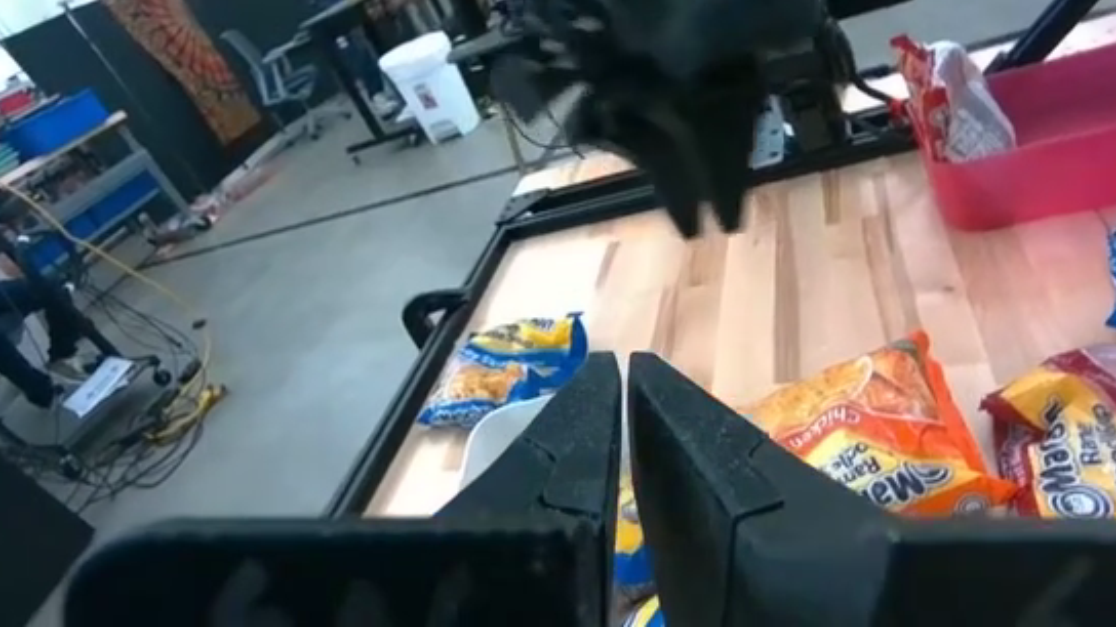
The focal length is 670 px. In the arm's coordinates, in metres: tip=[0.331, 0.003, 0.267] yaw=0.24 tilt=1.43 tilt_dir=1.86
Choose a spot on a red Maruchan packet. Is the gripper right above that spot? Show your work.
Red Maruchan packet: pixel (1104, 414)
Going straight down, the gripper lands: below the picture
Offset right in the picture: about 0.185 m
Offset up in the picture: about 0.164 m
Picture right, in the arm's axes = (cos(yaw), sin(yaw)) = (cos(0.24), sin(0.24)) = (0.971, 0.238)
Picture up, in the arm's axes = (-sin(yaw), cos(yaw)) = (-0.238, 0.971)
Move = offset right * picture right + offset up * picture up = 0.185 * (0.971, 0.238) + 0.164 * (-0.238, 0.971) = (0.141, 0.203) m
New position = tip + move = (0.331, 0.003) + (0.141, 0.203) = (0.472, 0.206) m
Length of the move = sqrt(0.141^2 + 0.203^2) = 0.247 m
Lined up (within 0.02 m)? 0.247 >= 0.02, so no
